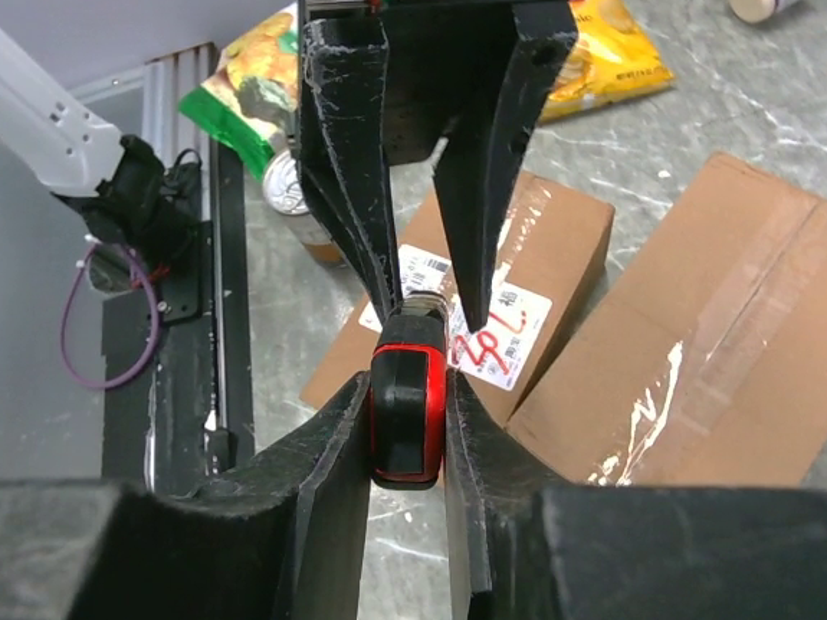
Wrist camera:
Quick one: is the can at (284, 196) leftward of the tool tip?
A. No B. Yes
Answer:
B
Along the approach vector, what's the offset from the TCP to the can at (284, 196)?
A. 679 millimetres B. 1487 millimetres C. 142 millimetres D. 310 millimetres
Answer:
D
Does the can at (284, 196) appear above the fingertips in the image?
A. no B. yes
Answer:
B
